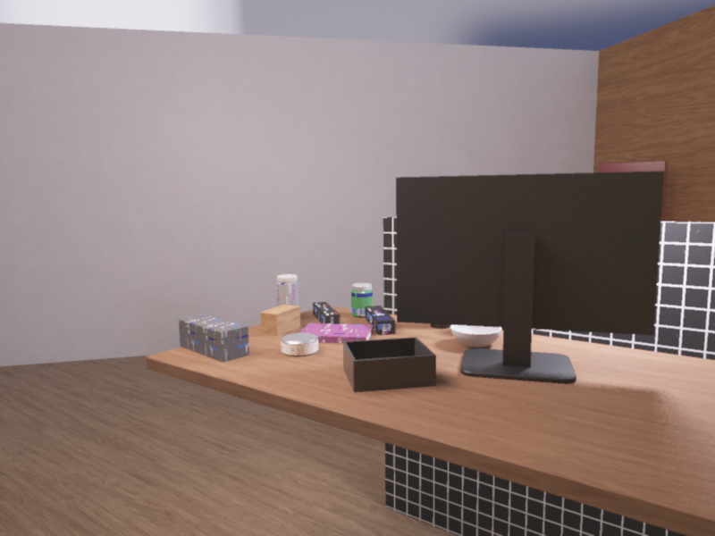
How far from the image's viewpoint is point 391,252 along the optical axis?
200.0 cm

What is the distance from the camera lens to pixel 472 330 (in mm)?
1322

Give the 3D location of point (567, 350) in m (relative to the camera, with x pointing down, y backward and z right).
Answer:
(0.189, -1.214, 0.478)

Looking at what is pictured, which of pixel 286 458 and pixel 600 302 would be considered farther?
pixel 286 458

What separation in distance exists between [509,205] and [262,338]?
69.3 centimetres

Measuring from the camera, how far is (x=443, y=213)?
110.1 centimetres

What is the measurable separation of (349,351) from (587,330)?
476mm

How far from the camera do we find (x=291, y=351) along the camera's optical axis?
1.195 meters

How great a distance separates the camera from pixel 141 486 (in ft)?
7.719

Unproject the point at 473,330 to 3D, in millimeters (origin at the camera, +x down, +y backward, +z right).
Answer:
(154, -1322, 288)

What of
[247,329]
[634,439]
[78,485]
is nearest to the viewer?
[634,439]

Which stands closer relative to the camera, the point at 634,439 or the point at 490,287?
the point at 634,439

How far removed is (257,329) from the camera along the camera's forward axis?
1.450 metres

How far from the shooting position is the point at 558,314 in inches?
42.03

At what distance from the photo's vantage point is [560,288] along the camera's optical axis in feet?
3.476

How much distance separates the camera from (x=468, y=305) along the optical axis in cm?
111.3

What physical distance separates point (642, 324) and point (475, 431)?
1.471 feet

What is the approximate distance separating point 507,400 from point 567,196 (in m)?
0.412

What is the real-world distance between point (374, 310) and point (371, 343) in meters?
0.384

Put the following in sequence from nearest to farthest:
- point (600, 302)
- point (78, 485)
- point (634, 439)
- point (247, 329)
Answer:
point (634, 439) < point (600, 302) < point (247, 329) < point (78, 485)

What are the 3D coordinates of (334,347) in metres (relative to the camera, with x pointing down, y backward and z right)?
(0.189, -1.271, -0.054)

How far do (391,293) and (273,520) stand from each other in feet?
3.320

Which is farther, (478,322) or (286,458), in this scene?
(286,458)
